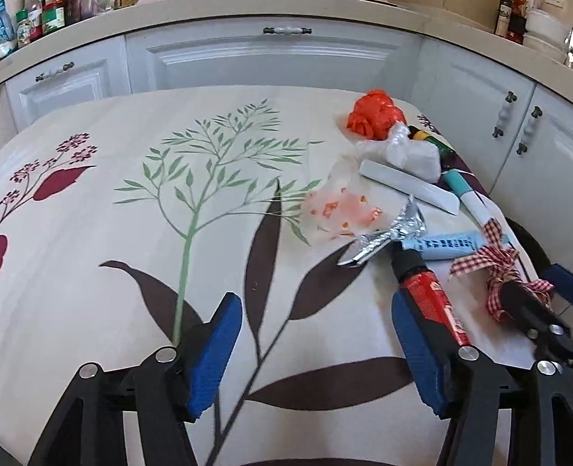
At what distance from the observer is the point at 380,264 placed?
17.4 cm

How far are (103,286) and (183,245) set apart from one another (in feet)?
0.20

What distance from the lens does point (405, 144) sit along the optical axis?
216 millimetres

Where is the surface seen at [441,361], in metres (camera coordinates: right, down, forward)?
(0.042, 0.036, 0.065)

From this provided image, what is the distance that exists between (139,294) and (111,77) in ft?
2.08

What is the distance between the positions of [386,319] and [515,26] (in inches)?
43.68

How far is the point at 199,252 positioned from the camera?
0.18m

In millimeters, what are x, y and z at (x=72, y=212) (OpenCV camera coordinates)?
(-189, -16, 201)

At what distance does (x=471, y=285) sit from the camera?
0.16 metres

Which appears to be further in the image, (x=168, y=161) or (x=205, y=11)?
(x=205, y=11)

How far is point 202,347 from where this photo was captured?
0.08 meters

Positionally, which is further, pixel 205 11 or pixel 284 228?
pixel 205 11

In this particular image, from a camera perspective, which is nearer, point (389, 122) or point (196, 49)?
point (389, 122)

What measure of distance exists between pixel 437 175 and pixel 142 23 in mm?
653

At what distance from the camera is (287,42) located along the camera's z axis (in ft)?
1.92

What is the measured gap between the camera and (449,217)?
0.681ft

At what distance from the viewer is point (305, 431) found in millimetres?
105
